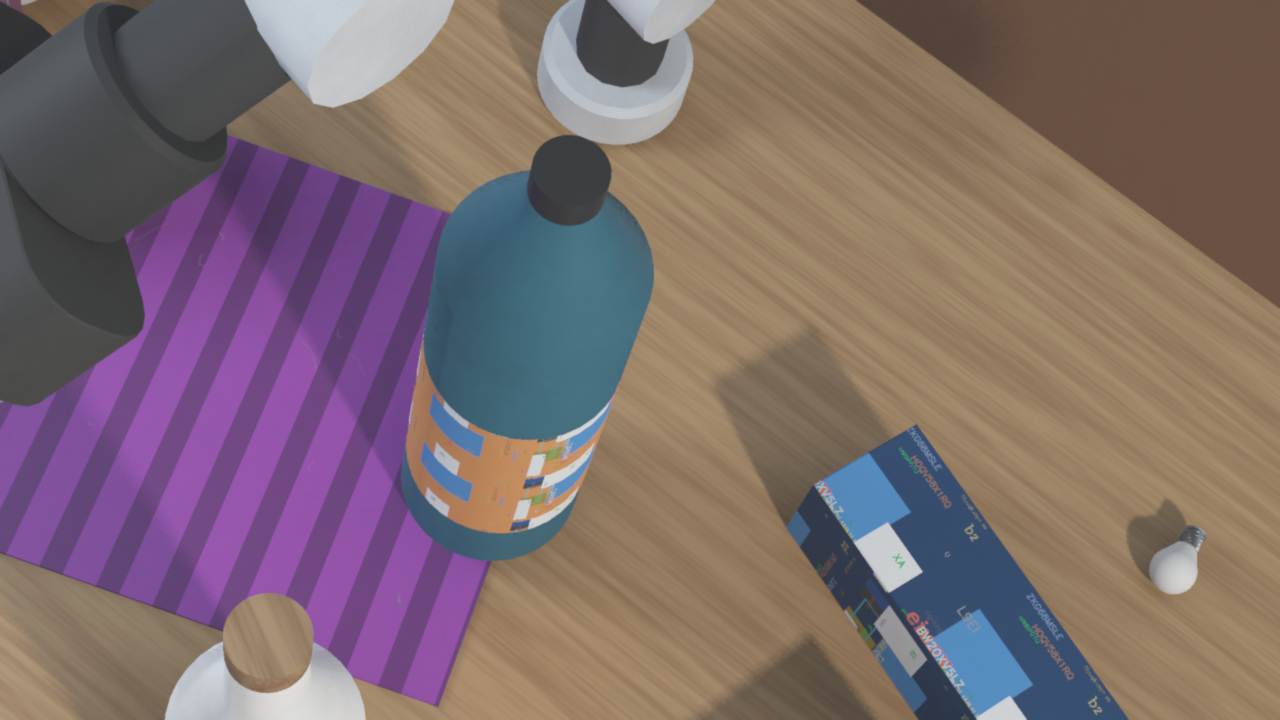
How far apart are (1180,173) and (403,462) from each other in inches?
49.01

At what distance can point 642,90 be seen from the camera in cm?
117.3

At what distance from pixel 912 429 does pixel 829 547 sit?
7.0 centimetres

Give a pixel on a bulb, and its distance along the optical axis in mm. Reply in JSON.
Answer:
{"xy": [1178, 562], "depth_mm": 1120}

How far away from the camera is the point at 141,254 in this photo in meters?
1.124

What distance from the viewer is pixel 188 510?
1072 millimetres

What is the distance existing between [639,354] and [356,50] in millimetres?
448

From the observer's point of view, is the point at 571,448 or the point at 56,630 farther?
the point at 56,630

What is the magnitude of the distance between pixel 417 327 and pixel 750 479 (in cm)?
18.6

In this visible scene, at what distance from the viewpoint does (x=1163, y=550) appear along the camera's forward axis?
1.129 metres

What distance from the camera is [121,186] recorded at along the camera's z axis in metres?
0.742

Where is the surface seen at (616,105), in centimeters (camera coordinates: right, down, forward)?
(-1.2, -13.3, 116.6)

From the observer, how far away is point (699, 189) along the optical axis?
3.917ft

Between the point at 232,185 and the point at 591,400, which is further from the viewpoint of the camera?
the point at 232,185

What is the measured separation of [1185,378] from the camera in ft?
3.914

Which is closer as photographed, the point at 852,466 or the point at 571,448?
the point at 571,448

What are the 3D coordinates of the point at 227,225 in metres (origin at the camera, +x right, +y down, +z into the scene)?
(-0.211, -0.069, 1.138)

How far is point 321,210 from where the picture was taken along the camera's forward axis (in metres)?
1.150
